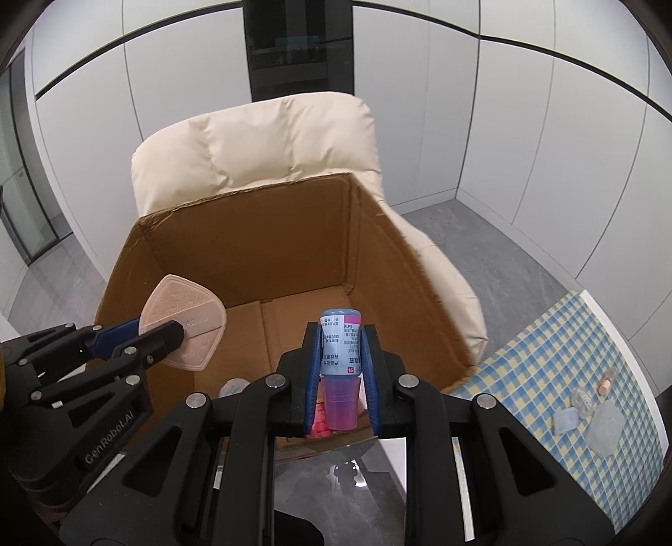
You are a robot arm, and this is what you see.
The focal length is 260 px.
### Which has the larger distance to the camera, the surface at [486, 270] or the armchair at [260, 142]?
surface at [486, 270]

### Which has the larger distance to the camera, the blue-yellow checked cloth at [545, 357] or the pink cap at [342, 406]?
blue-yellow checked cloth

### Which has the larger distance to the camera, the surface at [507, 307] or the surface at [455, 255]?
surface at [455, 255]

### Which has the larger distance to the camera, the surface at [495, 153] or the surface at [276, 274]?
surface at [495, 153]

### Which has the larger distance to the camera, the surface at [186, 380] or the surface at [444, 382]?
surface at [186, 380]

